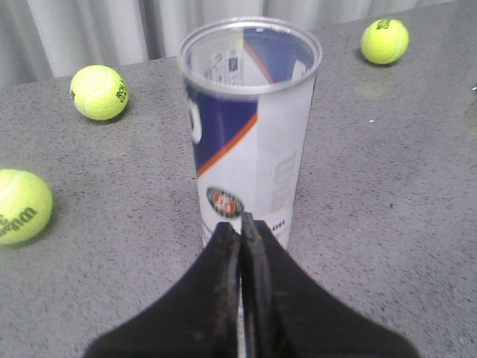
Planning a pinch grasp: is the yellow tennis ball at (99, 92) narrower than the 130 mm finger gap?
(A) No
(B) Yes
B
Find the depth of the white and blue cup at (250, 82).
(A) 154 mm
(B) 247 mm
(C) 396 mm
B
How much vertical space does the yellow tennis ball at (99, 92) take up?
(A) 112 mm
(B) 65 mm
B
